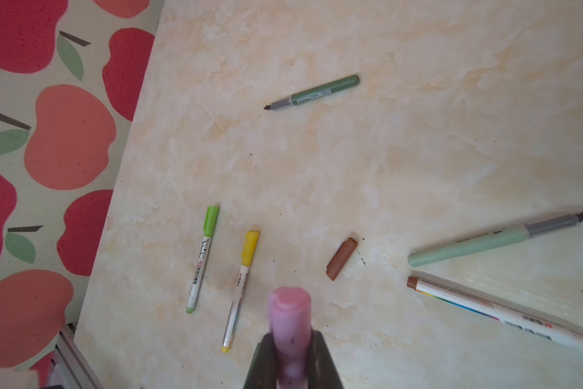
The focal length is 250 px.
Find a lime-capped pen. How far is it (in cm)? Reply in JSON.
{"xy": [210, 221], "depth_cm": 35.0}
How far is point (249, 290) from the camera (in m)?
0.31
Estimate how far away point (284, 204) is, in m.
0.30
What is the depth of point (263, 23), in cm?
36.3
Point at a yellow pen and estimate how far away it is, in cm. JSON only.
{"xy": [250, 240], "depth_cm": 30.8}
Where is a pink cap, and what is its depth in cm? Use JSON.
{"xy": [291, 330], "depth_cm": 8.0}
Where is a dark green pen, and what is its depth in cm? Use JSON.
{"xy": [349, 81], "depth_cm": 27.2}
